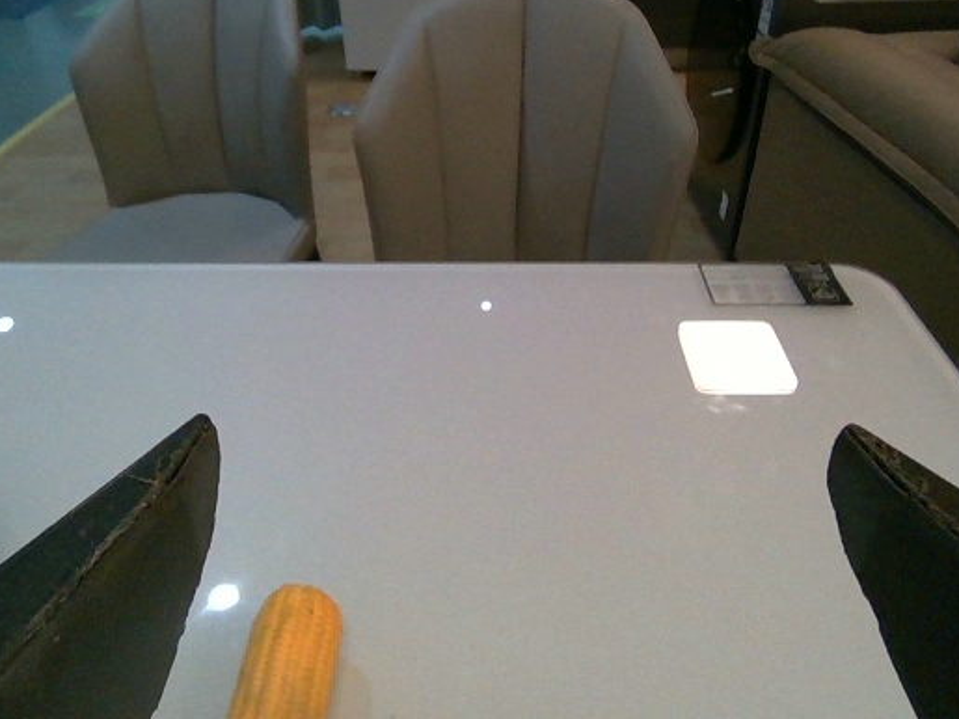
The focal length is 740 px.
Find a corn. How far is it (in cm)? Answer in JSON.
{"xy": [289, 662], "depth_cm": 38.1}
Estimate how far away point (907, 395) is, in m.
0.636
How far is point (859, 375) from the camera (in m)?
0.659
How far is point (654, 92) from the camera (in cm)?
92.4
